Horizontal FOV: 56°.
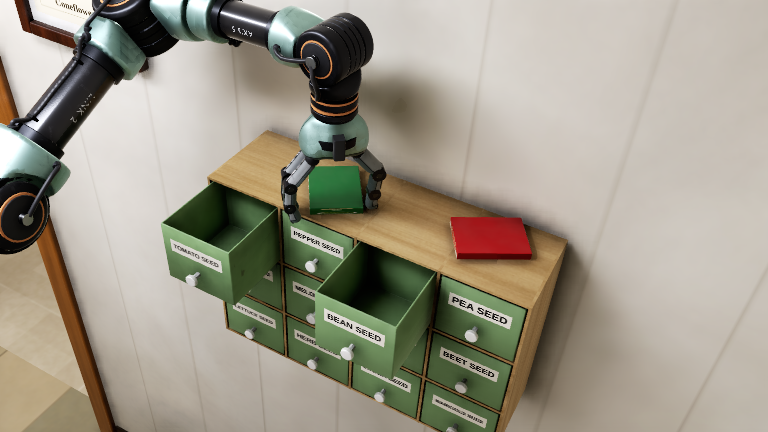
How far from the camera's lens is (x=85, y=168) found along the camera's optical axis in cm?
149.8

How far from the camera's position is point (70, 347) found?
2536mm

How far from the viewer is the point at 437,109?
98.8cm

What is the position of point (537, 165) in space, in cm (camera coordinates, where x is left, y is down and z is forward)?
(-20.3, -6.7, 95.9)

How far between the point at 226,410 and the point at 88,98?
1070mm

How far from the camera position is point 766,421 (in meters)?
1.010

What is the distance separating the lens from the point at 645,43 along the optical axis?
803 mm

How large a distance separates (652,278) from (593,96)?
0.891ft

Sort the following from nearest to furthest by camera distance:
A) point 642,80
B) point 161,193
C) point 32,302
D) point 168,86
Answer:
point 642,80 < point 168,86 < point 161,193 < point 32,302

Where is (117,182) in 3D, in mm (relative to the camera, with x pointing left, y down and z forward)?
(540, -68, 1469)

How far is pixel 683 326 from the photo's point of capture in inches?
38.93

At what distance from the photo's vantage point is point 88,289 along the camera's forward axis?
70.72 inches

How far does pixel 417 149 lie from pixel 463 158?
72 mm

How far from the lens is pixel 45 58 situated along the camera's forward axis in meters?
1.355

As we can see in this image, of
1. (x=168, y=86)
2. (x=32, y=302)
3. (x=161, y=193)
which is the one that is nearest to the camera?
(x=168, y=86)

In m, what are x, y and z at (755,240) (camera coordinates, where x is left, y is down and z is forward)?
(-0.446, 0.029, 0.869)

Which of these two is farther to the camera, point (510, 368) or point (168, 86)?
point (168, 86)

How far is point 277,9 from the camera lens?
1.026 metres

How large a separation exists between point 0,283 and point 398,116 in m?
2.304

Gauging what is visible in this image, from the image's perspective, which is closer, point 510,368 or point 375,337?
point 375,337

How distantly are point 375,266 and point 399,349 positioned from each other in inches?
6.20

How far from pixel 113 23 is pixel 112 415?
1580 mm

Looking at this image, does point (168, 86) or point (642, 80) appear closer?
point (642, 80)
